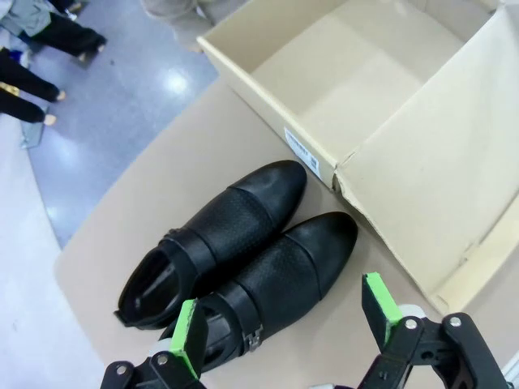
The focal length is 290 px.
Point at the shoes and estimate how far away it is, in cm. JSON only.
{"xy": [244, 244], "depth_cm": 30.6}
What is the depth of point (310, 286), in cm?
29.9
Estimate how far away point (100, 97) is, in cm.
174.2
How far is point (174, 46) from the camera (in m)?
1.632
